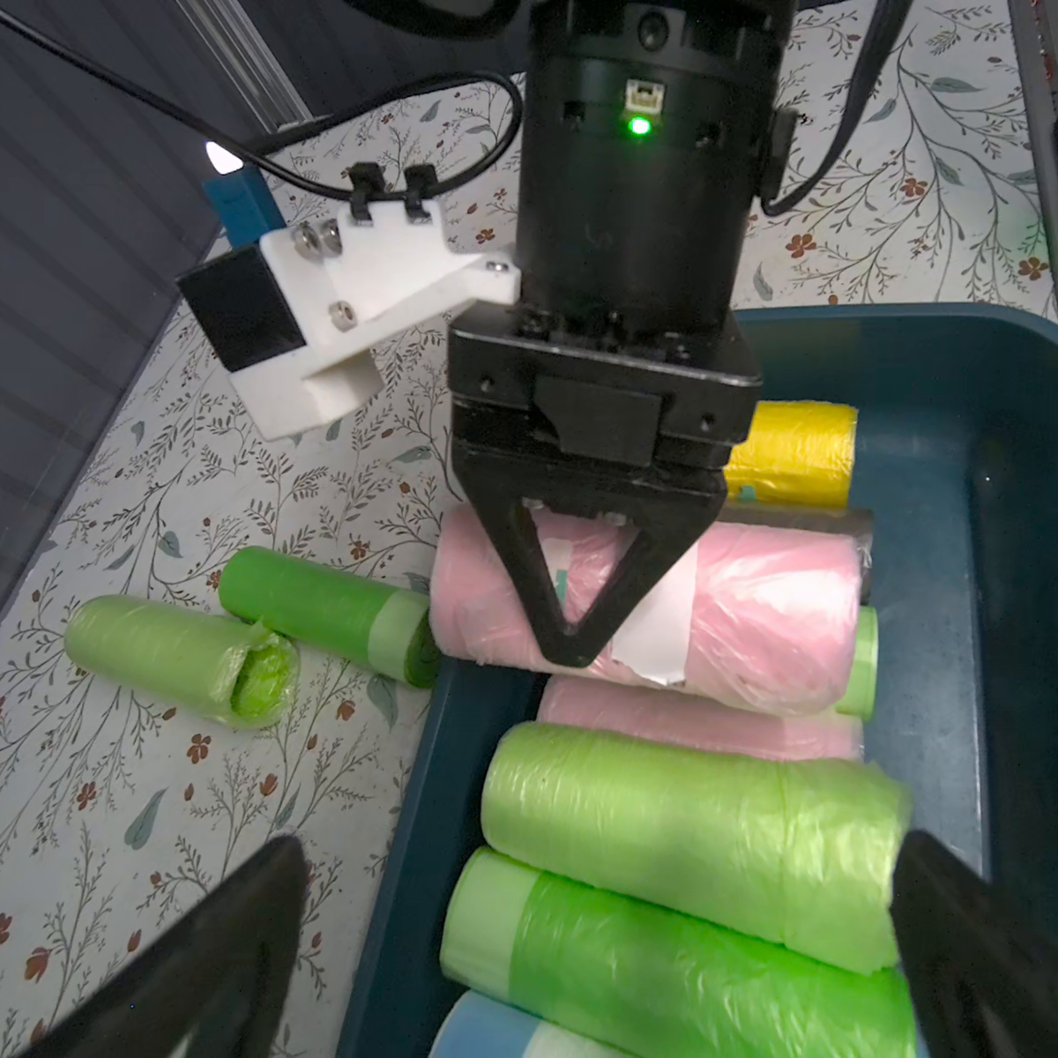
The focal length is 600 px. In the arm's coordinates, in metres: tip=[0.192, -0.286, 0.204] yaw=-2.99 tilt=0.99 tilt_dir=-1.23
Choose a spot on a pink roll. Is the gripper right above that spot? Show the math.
Pink roll: at (650, 714)
Where the gripper would land: (691, 865)
Offset right in the picture ~ -0.017 m
Offset up in the picture ~ 0.051 m
Picture right, in the arm's axes = (cos(yaw), sin(yaw)) = (cos(-2.99), sin(-2.99)) = (-0.989, -0.151)
Picture up, in the arm's axes = (-sin(yaw), cos(yaw)) = (0.151, -0.989)
Move = offset right * picture right + offset up * picture up = -0.017 * (-0.989, -0.151) + 0.051 * (0.151, -0.989) = (0.025, -0.048) m
Goal = tip + move = (0.192, -0.286) + (0.025, -0.048) = (0.217, -0.334) m
Distance to move = sqrt(0.025**2 + (-0.048)**2) = 0.054 m
Lined up (within 0.02 m)? 0.054 >= 0.02, so no
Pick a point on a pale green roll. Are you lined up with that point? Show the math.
Pale green roll: at (626, 972)
Where the gripper would land: (691, 865)
Offset right in the picture ~ -0.023 m
Offset up in the picture ~ -0.027 m
Picture right, in the arm's axes = (cos(yaw), sin(yaw)) = (cos(-2.99), sin(-2.99)) = (-0.989, -0.151)
Picture up, in the arm's axes = (-sin(yaw), cos(yaw)) = (0.151, -0.989)
Move = offset right * picture right + offset up * picture up = -0.023 * (-0.989, -0.151) + (-0.027) * (0.151, -0.989) = (0.019, 0.030) m
Goal = tip + move = (0.192, -0.286) + (0.019, 0.030) = (0.211, -0.256) m
Distance to move = sqrt(0.019**2 + 0.030**2) = 0.036 m
Lined up (within 0.02 m)? 0.036 >= 0.02, so no
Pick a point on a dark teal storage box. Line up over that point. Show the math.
Dark teal storage box: at (1026, 725)
Where the gripper would land: (691, 865)
Offset right in the picture ~ 0.125 m
Offset up in the picture ~ 0.046 m
Picture right, in the arm's axes = (cos(yaw), sin(yaw)) = (cos(-2.99), sin(-2.99)) = (-0.989, -0.151)
Picture up, in the arm's axes = (-sin(yaw), cos(yaw)) = (0.151, -0.989)
Move = offset right * picture right + offset up * picture up = 0.125 * (-0.989, -0.151) + 0.046 * (0.151, -0.989) = (-0.117, -0.064) m
Goal = tip + move = (0.192, -0.286) + (-0.117, -0.064) = (0.075, -0.350) m
Distance to move = sqrt((-0.117)**2 + (-0.064)**2) = 0.133 m
Lined up to begin with (within 0.02 m)? 0.133 >= 0.02, so no
